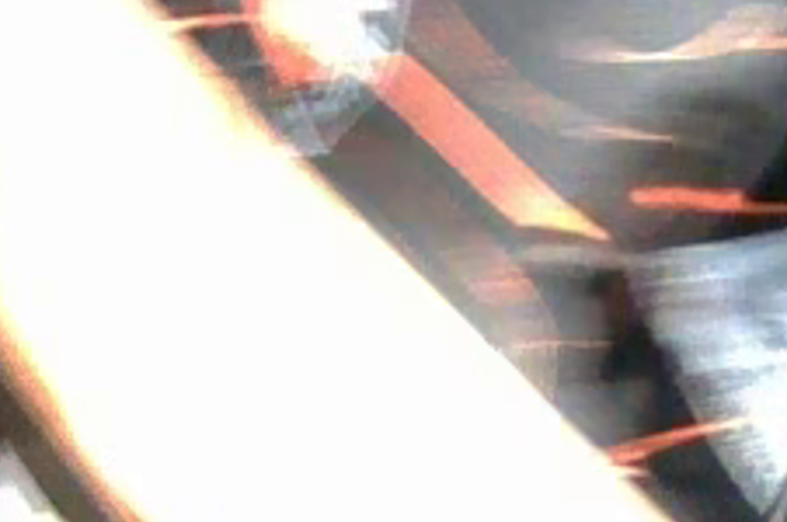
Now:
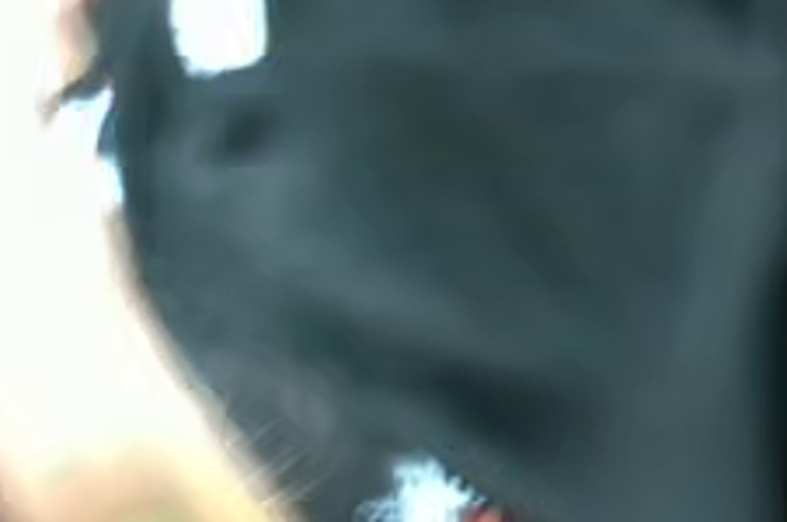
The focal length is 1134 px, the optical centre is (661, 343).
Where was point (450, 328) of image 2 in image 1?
out of view
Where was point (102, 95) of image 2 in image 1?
out of view
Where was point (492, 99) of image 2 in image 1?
out of view
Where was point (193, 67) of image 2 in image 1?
out of view
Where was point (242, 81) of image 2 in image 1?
out of view
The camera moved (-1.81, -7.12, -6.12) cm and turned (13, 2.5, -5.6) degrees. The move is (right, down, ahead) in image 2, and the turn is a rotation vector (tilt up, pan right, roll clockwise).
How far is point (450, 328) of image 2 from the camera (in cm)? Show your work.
In image 1: out of view, so can't triangulate
Estimated depth ≈ 21.0 cm
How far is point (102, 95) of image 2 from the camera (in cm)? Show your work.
In image 1: out of view, so can't triangulate
Estimated depth ≈ 30.3 cm
